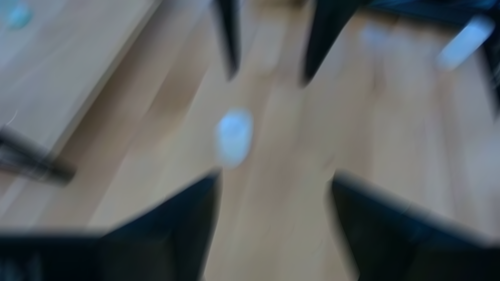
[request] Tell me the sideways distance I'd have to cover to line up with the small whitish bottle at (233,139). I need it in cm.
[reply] Left: 2.9 cm
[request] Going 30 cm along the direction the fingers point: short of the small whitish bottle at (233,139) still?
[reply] No
